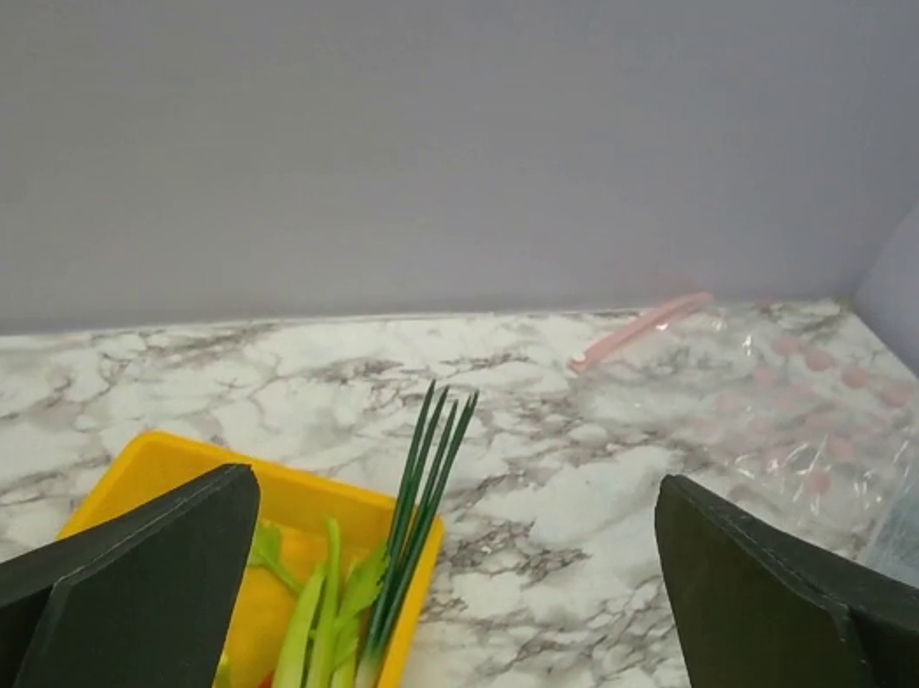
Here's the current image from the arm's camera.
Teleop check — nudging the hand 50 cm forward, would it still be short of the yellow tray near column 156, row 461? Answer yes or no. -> No.
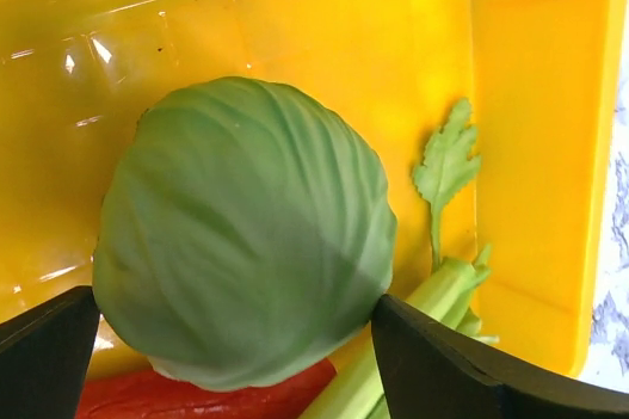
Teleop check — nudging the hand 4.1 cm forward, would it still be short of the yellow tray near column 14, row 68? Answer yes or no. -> Yes.
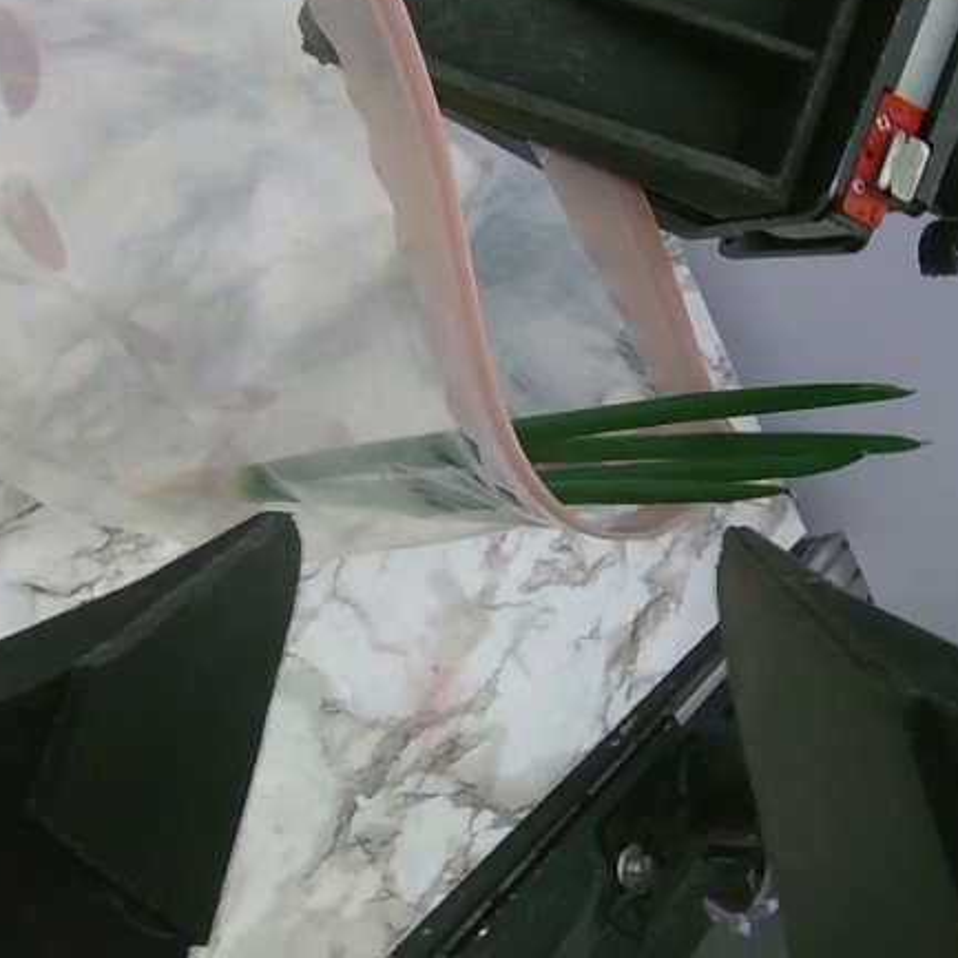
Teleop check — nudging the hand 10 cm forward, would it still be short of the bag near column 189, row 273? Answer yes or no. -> Yes.
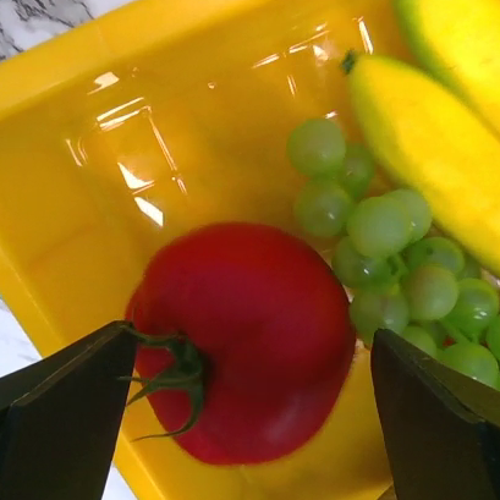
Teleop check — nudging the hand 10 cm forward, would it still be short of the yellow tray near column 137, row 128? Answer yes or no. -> No.
